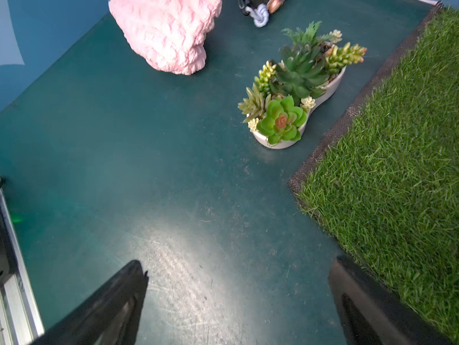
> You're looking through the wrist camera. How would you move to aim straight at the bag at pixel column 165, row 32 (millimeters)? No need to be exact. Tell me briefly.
Just 110mm left and 124mm up.
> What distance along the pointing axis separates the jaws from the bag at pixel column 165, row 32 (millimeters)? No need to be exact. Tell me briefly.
The bag at pixel column 165, row 32: 288mm.
